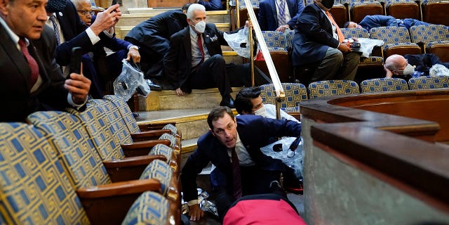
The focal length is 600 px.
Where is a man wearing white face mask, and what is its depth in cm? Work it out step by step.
Location: (202, 59)
Edges: (182, 29), (233, 107)
Apparent size = √((233 - 182)² + (107 - 29)²) = 93 px
Real size ≈ 73.3 cm
Distance from the camera = focal length × real size / apparent size = 600 × 73.3 / 93 = 472.9 cm
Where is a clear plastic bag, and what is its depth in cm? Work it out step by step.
Location: (286, 153)
Edges: (271, 143), (302, 164)
Apparent size = √((302 - 271)² + (164 - 143)²) = 37 px
Real size ≈ 21.7 cm
Distance from the camera = focal length × real size / apparent size = 600 × 21.7 / 37 = 351.9 cm
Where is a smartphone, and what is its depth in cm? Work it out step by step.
Location: (76, 60)
Edges: (75, 72), (76, 47)
Apparent size = √((76 - 75)² + (72 - 47)²) = 25 px
Real size ≈ 11.2 cm
Distance from the camera = focal length × real size / apparent size = 600 × 11.2 / 25 = 268.8 cm
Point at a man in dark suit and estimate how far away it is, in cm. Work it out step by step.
Location: (226, 151)
Edges: (185, 200), (289, 120)
Apparent size = √((289 - 185)² + (200 - 120)²) = 131 px
Real size ≈ 76.9 cm
Distance from the camera = focal length × real size / apparent size = 600 × 76.9 / 131 = 352.2 cm
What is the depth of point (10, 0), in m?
2.571
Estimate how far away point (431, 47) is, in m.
5.718
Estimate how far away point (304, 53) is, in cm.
505.8
